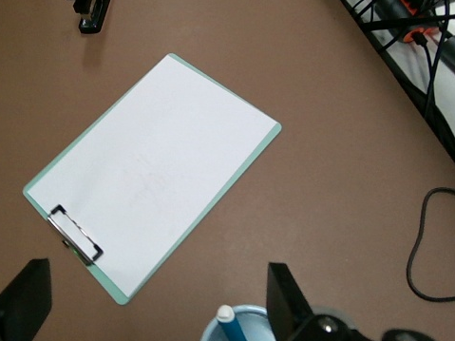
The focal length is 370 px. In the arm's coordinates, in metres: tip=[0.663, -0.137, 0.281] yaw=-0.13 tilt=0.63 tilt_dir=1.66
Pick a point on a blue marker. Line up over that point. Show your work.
Blue marker: at (229, 324)
Where the gripper would land: (215, 307)
Gap right in the image ≈ 0.020 m
Gap up in the image ≈ -0.020 m
Image right, in the arm's axes = (cos(yaw), sin(yaw)) = (cos(-0.13), sin(-0.13)) = (0.992, -0.130)
Image up, in the arm's axes = (-sin(yaw), cos(yaw)) = (0.130, 0.992)
Move = gap right × image right + gap up × image up = 0.020 × (0.992, -0.130) + (-0.020) × (0.130, 0.992) = (0.017, -0.022) m
Target = tip + move = (0.663, -0.137) + (0.017, -0.022) = (0.680, -0.159) m
Length of the move = √(0.017² + (-0.022)²) = 0.028 m
Lined up before moving (within 0.02 m)? 0.028 ≥ 0.02, so no
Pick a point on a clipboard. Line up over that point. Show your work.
Clipboard: at (125, 192)
Where the gripper would land: (215, 307)
Gap right in the image ≈ -0.113 m
Gap up in the image ≈ 0.144 m
Image right, in the arm's axes = (cos(yaw), sin(yaw)) = (cos(-0.13), sin(-0.13)) = (0.992, -0.130)
Image up, in the arm's axes = (-sin(yaw), cos(yaw)) = (0.130, 0.992)
Move = gap right × image right + gap up × image up = -0.113 × (0.992, -0.130) + 0.144 × (0.130, 0.992) = (-0.093, 0.158) m
Target = tip + move = (0.663, -0.137) + (-0.093, 0.158) = (0.570, 0.021) m
Length of the move = √((-0.093)² + 0.158²) = 0.183 m
Lined up before moving (within 0.02 m)? 0.183 ≥ 0.02, so no
